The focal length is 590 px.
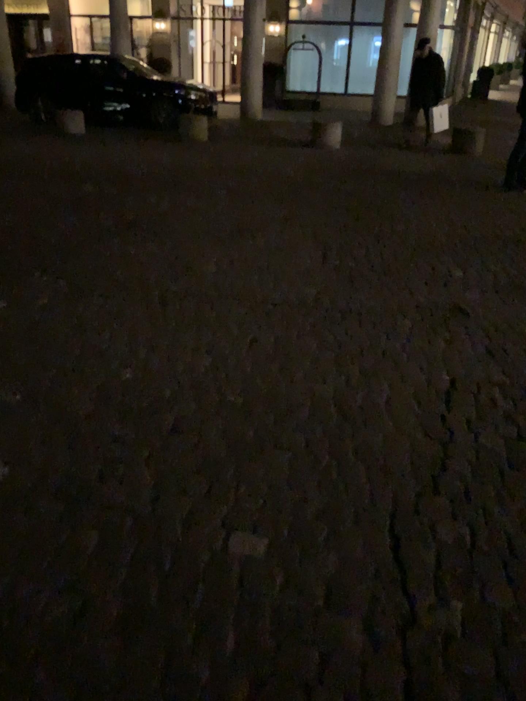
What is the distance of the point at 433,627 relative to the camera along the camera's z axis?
4.63 feet

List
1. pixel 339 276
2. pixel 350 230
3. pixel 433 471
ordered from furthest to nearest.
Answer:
pixel 350 230, pixel 339 276, pixel 433 471

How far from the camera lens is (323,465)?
197 cm

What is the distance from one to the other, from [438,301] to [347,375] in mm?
1173

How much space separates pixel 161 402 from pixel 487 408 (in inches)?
51.2

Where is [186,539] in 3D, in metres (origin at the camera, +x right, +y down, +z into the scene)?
(-0.21, 0.55, 1.64)

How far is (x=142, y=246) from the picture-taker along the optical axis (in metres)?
4.18

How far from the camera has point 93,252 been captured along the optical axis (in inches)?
158

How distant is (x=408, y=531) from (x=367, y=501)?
159 millimetres

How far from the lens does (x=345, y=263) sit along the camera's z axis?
399 centimetres

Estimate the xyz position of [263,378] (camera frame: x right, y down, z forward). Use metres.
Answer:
(0.00, 0.15, 2.50)

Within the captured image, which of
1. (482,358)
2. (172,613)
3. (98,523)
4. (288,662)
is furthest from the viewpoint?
(482,358)

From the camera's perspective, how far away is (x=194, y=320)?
3.02 m

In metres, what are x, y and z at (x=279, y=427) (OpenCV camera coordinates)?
(0.06, 0.31, 2.16)

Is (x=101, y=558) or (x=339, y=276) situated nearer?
(x=101, y=558)

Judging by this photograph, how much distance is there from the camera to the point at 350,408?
2.31 metres

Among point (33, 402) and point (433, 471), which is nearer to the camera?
point (433, 471)

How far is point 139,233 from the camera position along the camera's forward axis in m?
4.50

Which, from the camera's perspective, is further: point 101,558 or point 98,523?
point 98,523

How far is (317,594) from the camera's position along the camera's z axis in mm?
1486

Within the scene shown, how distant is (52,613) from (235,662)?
0.46 metres

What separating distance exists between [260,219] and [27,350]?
2770 mm

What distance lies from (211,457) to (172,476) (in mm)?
157
